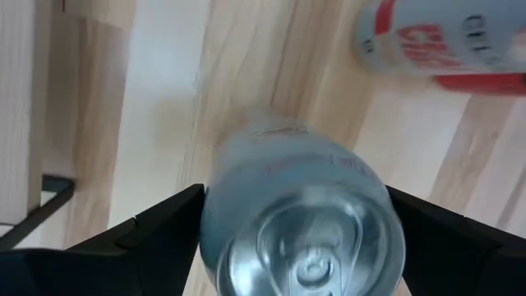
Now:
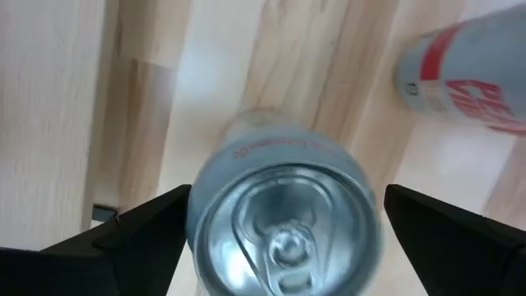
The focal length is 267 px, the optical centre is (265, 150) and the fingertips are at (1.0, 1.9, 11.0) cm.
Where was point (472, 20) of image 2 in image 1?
out of view
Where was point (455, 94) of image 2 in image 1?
[406, 42]
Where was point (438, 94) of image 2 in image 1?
[391, 47]
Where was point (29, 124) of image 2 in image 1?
out of view
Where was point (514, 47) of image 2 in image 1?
out of view
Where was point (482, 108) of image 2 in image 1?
[429, 53]
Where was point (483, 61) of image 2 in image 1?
[427, 4]
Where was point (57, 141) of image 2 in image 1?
out of view
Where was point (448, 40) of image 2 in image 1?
out of view
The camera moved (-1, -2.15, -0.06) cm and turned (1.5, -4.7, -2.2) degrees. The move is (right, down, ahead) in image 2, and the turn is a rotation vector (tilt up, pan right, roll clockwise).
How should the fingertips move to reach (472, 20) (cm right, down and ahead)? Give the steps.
In image 1: out of view, so can't triangulate
Depth ≈ 13.9 cm
Right of the camera ≈ 10.9 cm
Down from the camera ≈ -6.9 cm
Offset = (right, down, depth) - fingertips = (10.9, -6.9, 13.9) - (1.0, 1.9, 11.0) = (9.9, -8.8, 2.9) cm
Would the fingertips close on that exact spot? no
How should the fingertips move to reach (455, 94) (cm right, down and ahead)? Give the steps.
In image 1: (406, 42)
Lens distortion: small
Without the rotation = (406, 42) rotated by (-1.5, 4.7, 2.2) degrees = (438, 51)
Disparity in y = 51 - 94 = -43 px
Pixels from centre = 51 - 150 = -99 px
Depth = (focal length × move down - pixels from centre × move ahead) / disparity = (267 × (-2.15) - (-99) × (-0.06)) / (-43) = (-574.05 - 5.94) / (-43) = -579.99 / (-43) = 13.5 cm
Right of the camera ≈ 9.8 cm
Down from the camera ≈ -2.9 cm
Offset = (right, down, depth) - fingertips = (9.8, -2.9, 13.5) - (1.0, 1.9, 11.0) = (8.8, -4.8, 2.5) cm
Would the fingertips close on that exact spot? no
